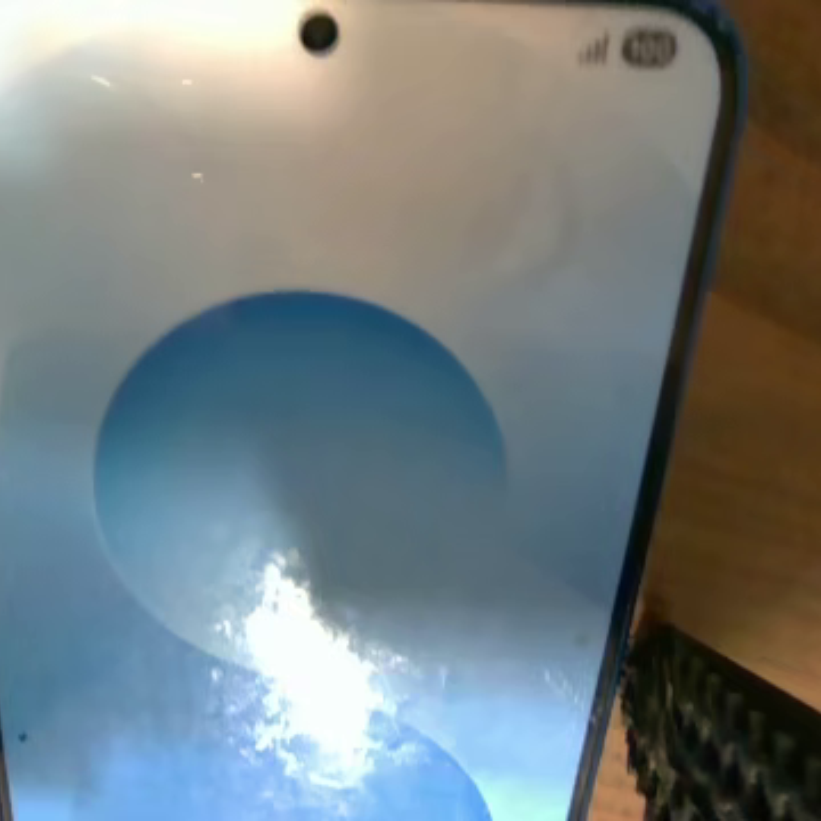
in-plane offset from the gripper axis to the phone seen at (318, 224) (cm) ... right 0.1, then up 5.8
